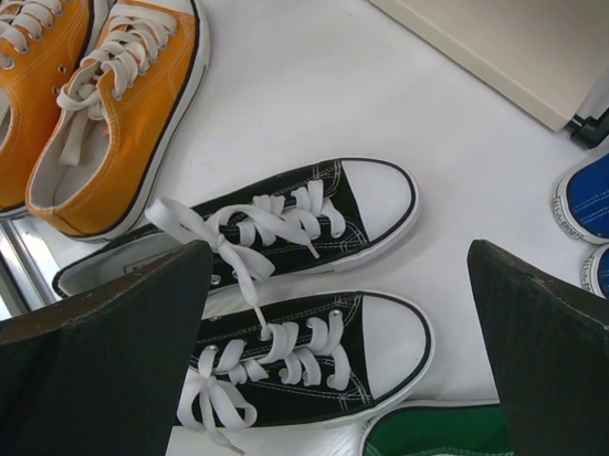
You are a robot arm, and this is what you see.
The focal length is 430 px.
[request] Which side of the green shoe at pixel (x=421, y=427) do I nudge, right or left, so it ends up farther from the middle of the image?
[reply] left
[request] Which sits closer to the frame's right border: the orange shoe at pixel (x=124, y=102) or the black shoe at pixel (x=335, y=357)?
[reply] the black shoe
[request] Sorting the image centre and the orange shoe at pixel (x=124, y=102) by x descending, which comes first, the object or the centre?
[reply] the centre
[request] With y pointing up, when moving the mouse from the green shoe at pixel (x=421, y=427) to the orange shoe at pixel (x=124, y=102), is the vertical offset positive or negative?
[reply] positive
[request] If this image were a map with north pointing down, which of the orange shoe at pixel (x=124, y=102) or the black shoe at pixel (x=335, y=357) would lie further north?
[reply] the black shoe
